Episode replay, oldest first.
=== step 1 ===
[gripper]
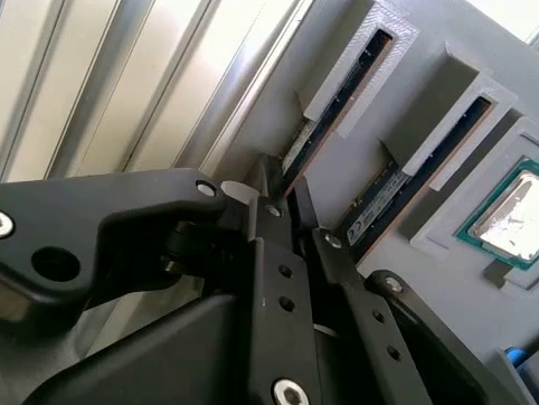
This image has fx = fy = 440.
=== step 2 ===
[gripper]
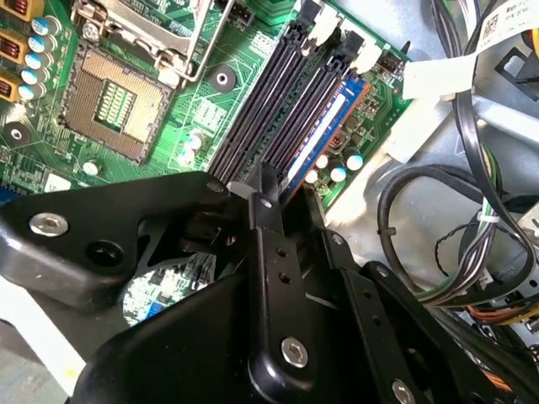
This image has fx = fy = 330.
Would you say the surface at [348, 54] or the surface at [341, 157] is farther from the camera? surface at [341, 157]
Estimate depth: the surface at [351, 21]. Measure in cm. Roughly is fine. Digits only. 14
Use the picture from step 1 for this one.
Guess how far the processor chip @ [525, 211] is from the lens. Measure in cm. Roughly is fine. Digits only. 16
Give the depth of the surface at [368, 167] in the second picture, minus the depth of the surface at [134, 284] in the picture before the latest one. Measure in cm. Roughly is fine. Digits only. 8
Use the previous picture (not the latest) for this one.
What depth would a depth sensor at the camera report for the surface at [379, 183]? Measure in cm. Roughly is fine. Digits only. 16
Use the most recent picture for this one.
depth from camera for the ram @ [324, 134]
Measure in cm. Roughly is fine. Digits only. 13
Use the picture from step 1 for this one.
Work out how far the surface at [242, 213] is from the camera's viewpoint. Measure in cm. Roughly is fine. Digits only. 12
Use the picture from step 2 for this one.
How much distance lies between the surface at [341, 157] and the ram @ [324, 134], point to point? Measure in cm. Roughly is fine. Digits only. 4
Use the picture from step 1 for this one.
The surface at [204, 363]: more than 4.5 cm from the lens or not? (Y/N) Y
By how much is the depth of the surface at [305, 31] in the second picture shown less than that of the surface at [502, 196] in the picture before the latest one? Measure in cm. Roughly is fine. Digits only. 3
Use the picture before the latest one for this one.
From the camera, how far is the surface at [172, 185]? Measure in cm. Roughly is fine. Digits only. 10
